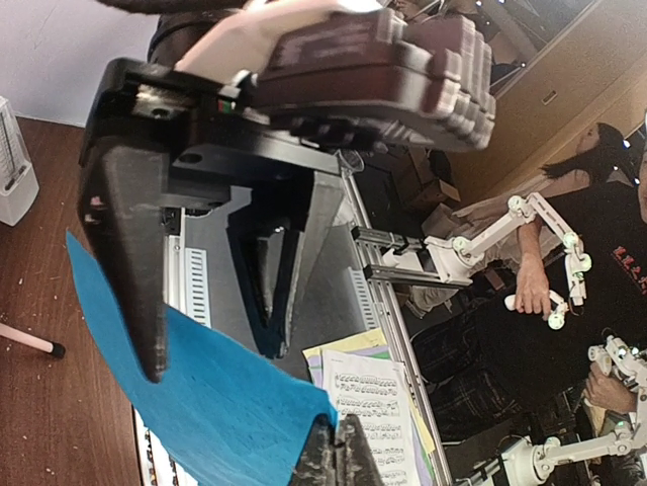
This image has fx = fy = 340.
Question: From the viewpoint of this shot, is point (180, 234) under 1.1 m away?
A) No
B) Yes
Answer: B

Question: From the viewpoint of this shot, is point (336, 190) under 0.2 m away?
A) Yes
B) No
Answer: A

Question: From the viewpoint of this shot, is point (494, 277) under 1 m away?
A) Yes
B) No
Answer: B

Question: From the viewpoint of this shot, is point (123, 44) under 0.92 m away?
A) Yes
B) No
Answer: A

Question: From the viewpoint of this shot, is point (546, 55) under 3 m away?
A) Yes
B) No
Answer: A

Question: From the viewpoint of this shot, is point (318, 407) under 0.05 m away?
A) No
B) Yes
Answer: A

